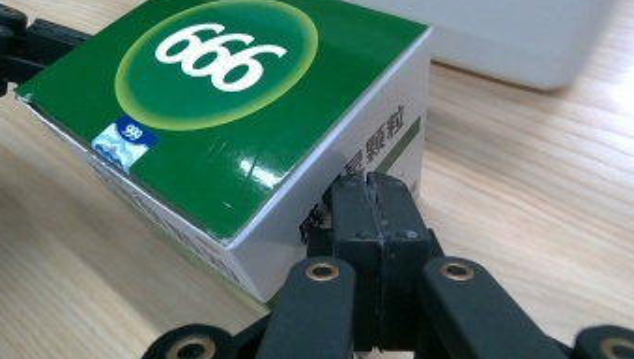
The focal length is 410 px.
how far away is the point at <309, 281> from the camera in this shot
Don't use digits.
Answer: Seven centimetres
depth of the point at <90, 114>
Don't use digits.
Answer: Nine centimetres
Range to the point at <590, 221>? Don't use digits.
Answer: Fourteen centimetres
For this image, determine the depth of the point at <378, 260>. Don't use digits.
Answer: Seven centimetres
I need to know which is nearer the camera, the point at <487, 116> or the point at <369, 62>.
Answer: The point at <369, 62>
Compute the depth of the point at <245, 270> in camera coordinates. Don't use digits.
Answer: Seven centimetres
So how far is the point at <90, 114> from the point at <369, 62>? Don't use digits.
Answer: Six centimetres
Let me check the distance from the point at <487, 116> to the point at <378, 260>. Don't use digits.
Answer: Thirteen centimetres
